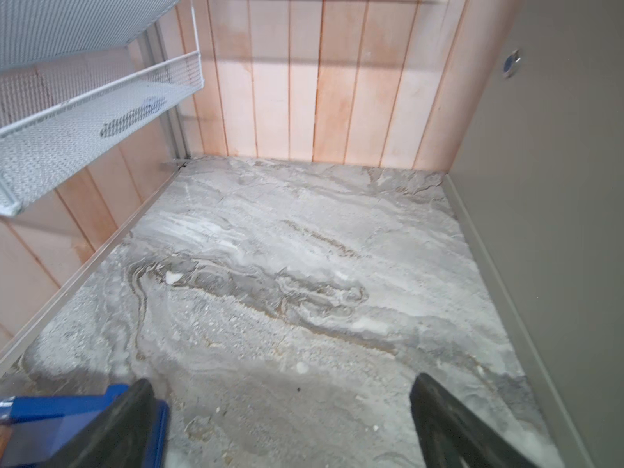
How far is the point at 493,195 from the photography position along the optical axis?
336 mm

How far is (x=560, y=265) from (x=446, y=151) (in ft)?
1.144

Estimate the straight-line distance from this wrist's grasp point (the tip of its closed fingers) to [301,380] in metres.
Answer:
0.150

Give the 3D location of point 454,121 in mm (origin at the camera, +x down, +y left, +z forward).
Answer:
(-187, -249, 505)

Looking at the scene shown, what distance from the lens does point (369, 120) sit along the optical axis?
0.511 metres

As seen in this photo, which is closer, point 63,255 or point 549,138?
point 549,138

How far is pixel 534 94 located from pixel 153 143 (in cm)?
56.5

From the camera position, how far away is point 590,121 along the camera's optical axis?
229 mm

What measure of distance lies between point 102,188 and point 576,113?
559mm

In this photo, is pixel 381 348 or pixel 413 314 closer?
pixel 381 348

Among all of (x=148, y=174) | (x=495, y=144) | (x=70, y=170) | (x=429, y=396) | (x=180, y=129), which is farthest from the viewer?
(x=180, y=129)

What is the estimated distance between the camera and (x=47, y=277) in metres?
0.303

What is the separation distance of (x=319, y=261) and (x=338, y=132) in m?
0.296

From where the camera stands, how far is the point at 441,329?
10.83 inches

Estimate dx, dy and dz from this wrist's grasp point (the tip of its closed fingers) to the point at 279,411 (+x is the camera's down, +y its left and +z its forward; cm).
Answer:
(8.1, 1.6, 11.6)

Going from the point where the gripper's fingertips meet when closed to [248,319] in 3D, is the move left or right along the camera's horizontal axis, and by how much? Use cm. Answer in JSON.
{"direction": "left", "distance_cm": 5.5}

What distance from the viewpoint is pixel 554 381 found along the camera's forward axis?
0.741ft

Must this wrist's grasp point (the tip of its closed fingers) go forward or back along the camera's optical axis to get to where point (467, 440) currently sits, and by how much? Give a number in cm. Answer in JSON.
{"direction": "back", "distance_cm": 2.2}

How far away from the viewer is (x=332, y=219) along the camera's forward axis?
394 mm

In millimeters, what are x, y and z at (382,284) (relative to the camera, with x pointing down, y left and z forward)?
(55, -78, 311)

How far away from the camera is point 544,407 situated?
0.227m

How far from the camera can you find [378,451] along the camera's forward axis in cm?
19.6

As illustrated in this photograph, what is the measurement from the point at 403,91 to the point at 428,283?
0.329 m

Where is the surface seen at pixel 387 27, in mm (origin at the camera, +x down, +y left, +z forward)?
(-300, -114, 433)

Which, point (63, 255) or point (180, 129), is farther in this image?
point (180, 129)

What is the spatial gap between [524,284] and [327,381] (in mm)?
203

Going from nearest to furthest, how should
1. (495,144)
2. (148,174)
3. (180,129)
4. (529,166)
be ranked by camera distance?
(529,166)
(495,144)
(148,174)
(180,129)
